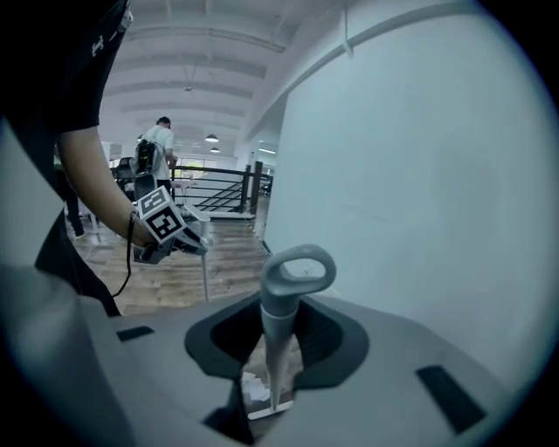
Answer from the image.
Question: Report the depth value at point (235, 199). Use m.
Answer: 2.863 m

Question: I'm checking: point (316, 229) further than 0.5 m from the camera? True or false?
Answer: true

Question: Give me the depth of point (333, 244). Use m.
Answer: 0.738 m

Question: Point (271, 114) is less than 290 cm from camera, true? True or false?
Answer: true

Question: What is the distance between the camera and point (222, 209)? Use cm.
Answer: 287.4 cm

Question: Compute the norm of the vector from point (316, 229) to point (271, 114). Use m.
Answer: 2.162 m

